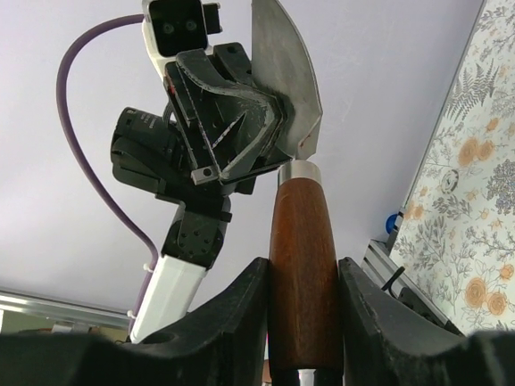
In a depth visualization where nearer surfaces are drawn brighter, which would appear brighter, the brown handle or the blade?
=> the brown handle
Suppose a leash fixed at the camera lets a toy go as far as the brown handle at most. Could the toy get to the blade?
=> no
A caption banner slides in from one edge of the photo. From which edge, top or bottom, must it come to cover the brown handle before the blade?
=> bottom
